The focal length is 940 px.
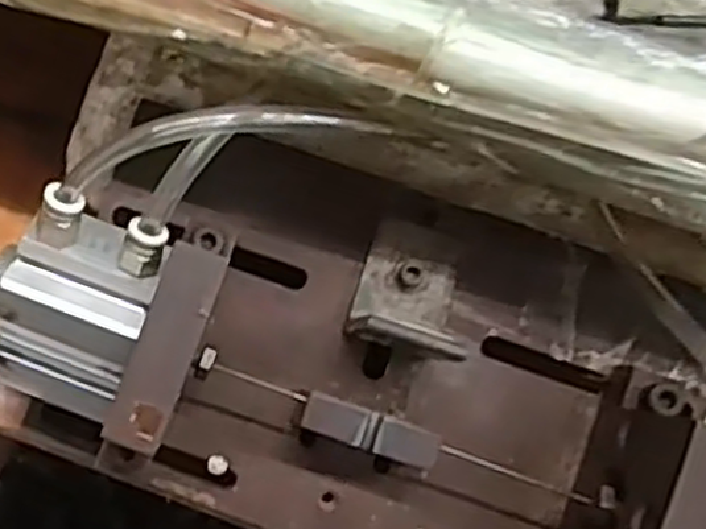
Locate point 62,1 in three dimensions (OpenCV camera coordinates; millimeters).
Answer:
(-97, -88, 303)

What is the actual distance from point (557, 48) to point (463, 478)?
6.67 inches

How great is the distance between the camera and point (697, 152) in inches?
12.87

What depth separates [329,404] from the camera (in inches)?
13.88

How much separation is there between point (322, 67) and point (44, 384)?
147 mm

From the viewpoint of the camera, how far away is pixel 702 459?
334 millimetres

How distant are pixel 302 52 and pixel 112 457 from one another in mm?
163

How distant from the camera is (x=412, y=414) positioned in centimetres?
39.1

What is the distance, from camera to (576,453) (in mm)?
399

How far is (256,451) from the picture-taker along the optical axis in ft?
1.245

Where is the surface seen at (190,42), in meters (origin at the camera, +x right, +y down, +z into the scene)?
(-0.054, -0.073, 0.310)

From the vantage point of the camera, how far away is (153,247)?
0.316 m

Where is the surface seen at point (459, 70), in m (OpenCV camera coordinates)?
(0.030, -0.060, 0.313)

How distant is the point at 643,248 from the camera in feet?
1.415

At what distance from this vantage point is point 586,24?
0.328 m
